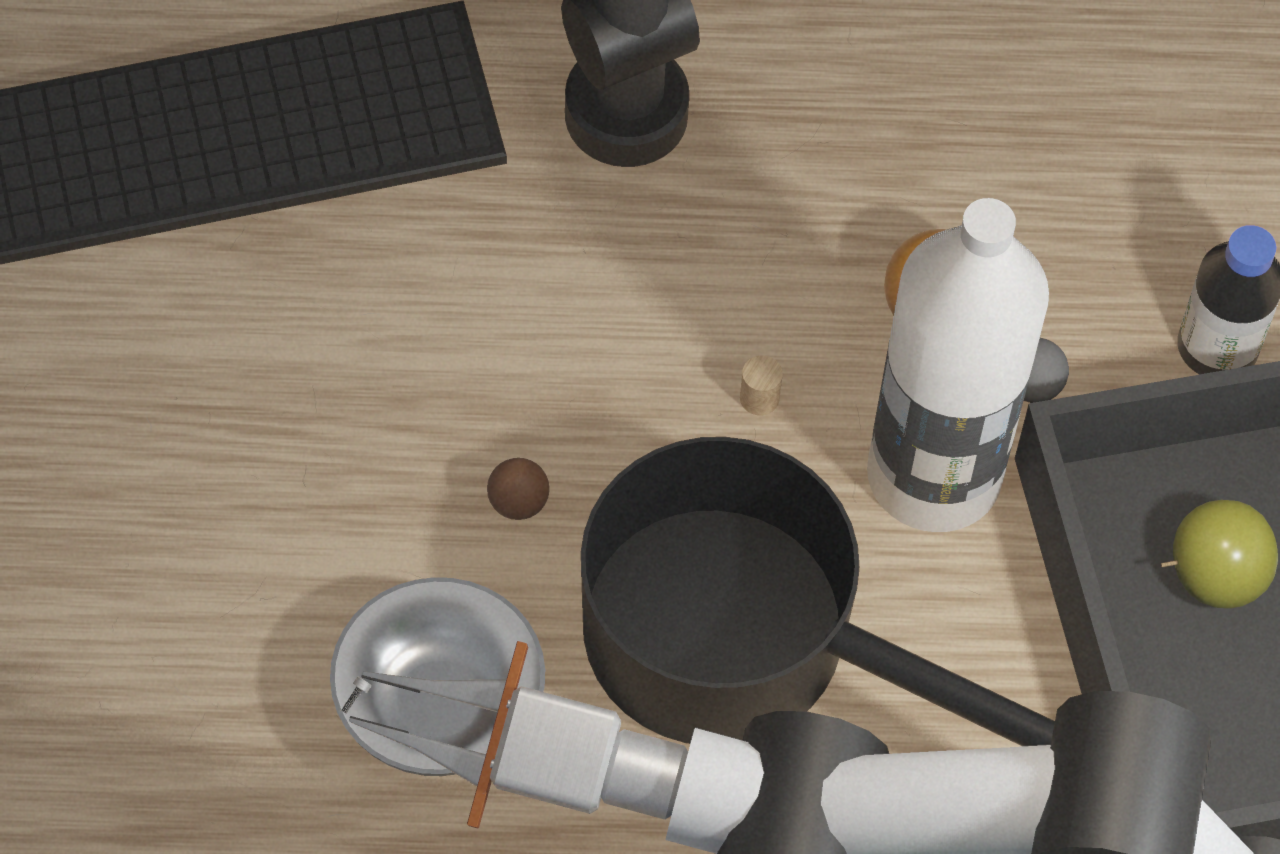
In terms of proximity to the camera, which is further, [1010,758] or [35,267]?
[35,267]

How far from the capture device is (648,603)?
89.02 inches

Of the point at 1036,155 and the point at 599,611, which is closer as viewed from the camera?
the point at 599,611

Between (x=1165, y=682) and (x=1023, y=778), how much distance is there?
38.4cm

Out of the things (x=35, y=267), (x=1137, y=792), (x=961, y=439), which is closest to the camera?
(x=1137, y=792)

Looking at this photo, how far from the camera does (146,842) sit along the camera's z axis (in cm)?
218.1

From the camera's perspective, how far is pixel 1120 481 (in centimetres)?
231.2

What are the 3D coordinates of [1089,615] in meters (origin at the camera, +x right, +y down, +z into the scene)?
(0.275, 0.115, 2.188)

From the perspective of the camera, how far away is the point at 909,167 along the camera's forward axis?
95.45 inches

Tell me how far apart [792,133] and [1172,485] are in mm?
359

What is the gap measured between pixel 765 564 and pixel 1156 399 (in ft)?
0.88

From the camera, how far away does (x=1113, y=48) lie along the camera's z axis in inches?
97.43

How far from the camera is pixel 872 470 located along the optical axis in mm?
2292

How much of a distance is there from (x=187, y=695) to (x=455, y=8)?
53.3 cm

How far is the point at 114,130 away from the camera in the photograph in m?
2.40

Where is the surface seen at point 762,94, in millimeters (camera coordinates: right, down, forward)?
(84, -227, 2449)

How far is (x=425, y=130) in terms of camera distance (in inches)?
94.79
